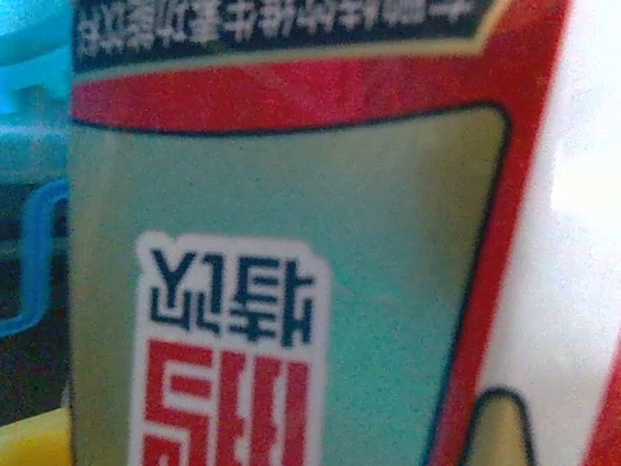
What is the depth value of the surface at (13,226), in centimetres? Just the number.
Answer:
44.7
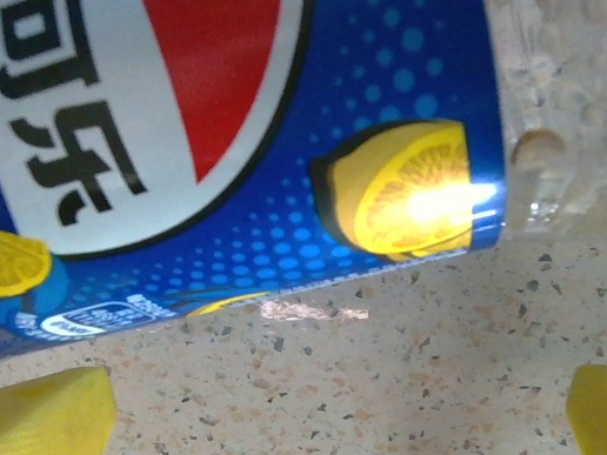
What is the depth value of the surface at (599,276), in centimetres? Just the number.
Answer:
9.9
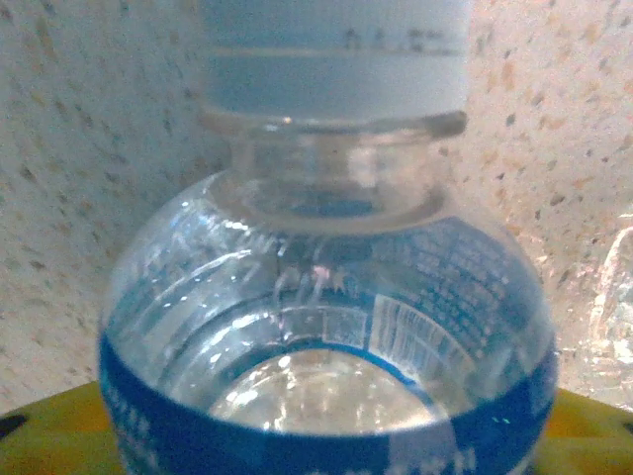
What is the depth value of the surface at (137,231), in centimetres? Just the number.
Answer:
9.3
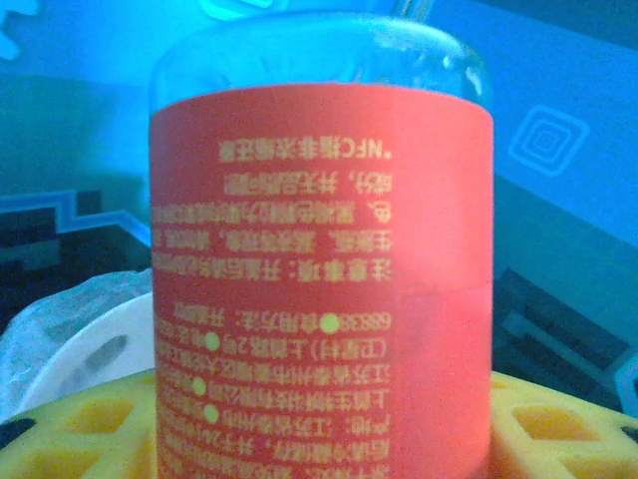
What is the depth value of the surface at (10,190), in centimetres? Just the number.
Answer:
34.0
